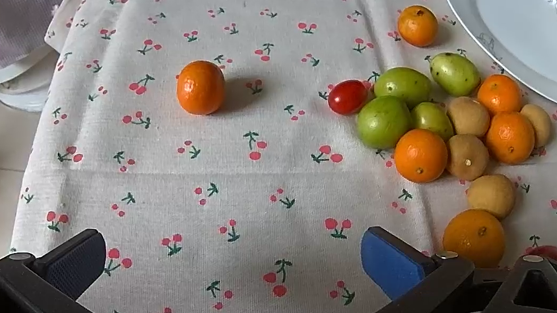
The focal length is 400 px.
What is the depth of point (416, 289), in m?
0.078
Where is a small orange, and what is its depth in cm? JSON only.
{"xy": [200, 89], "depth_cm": 22.4}
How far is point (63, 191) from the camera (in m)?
0.214
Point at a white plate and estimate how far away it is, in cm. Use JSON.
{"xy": [521, 17], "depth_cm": 28.2}
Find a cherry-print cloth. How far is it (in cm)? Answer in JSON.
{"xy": [233, 218], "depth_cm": 20.3}
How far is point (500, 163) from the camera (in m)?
0.208
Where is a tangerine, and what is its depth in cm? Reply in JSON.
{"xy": [415, 24], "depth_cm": 25.6}
